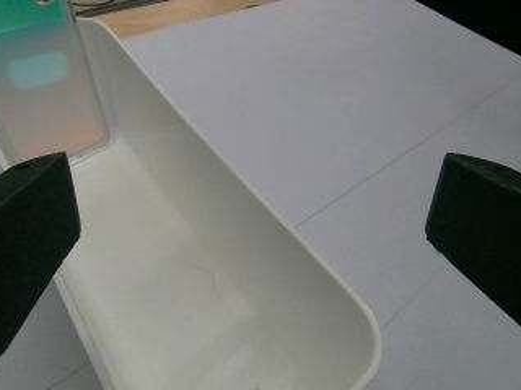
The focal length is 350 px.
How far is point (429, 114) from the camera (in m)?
0.396
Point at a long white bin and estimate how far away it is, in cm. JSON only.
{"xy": [210, 268], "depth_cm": 24.4}
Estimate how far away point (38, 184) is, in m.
0.073
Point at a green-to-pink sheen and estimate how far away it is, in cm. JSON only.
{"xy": [31, 82], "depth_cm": 25.3}
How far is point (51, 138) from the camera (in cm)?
28.5
